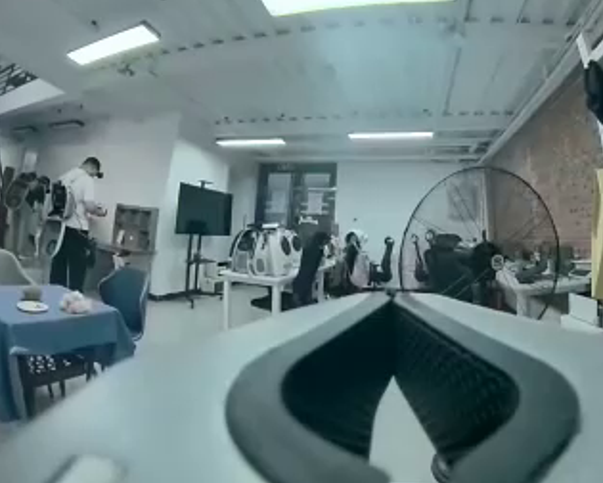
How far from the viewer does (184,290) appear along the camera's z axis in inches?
185.49

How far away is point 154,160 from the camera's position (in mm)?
4315

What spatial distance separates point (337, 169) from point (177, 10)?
350.2 centimetres

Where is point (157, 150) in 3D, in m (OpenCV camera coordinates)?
(-2.242, -1.250, 4.295)

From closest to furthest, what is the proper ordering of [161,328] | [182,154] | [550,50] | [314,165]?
[550,50] < [161,328] < [182,154] < [314,165]

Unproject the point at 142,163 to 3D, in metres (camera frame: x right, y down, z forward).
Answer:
(-2.507, -1.053, 4.382)

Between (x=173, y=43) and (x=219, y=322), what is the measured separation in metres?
3.11

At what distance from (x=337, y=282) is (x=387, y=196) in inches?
72.56

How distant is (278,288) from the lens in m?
2.55

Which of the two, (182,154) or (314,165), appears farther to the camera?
(314,165)

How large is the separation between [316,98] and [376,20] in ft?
5.60

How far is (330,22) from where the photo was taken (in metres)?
1.94

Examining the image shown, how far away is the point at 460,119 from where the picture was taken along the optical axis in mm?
3379

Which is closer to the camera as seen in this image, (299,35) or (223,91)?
(299,35)

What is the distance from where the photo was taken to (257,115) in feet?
14.14

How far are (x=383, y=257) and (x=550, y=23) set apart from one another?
13.706 ft

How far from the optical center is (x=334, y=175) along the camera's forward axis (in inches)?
191.45

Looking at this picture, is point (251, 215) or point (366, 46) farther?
point (251, 215)

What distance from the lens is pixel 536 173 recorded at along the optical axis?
2407mm

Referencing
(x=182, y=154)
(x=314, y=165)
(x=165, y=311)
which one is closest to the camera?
(x=165, y=311)

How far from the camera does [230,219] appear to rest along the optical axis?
501.0cm

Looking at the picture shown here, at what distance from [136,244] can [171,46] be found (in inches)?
110.63

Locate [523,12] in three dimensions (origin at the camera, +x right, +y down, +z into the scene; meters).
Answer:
(1.653, -1.705, 1.290)
